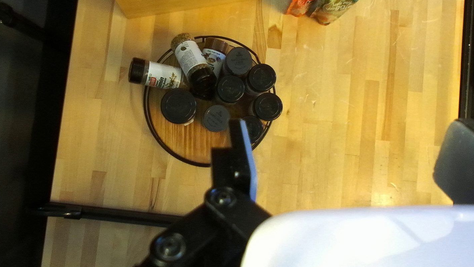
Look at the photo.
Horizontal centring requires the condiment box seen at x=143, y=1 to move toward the right.
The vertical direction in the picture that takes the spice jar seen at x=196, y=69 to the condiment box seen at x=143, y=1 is up.
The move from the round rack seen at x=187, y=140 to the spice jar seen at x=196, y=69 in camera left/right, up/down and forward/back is 0.7 inches right, 4.9 inches up and 3.7 inches back.
